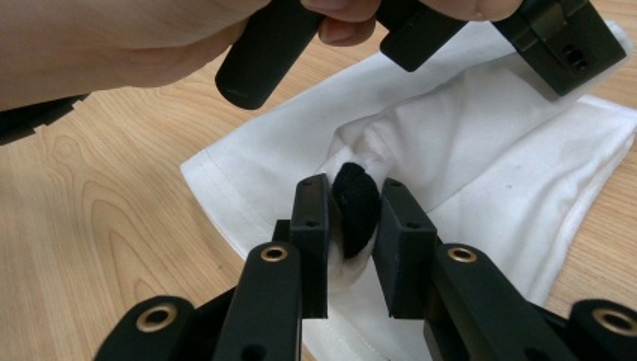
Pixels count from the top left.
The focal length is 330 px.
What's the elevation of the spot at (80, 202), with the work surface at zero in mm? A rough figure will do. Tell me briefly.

Measured up from the work surface, the spot at (80, 202) is at 0 mm.

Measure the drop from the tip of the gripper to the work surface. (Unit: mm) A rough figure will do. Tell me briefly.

To bring its tips level with the work surface, the hand must descend 53 mm.

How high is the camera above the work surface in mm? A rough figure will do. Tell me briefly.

The lens's height over the work surface is 142 mm.

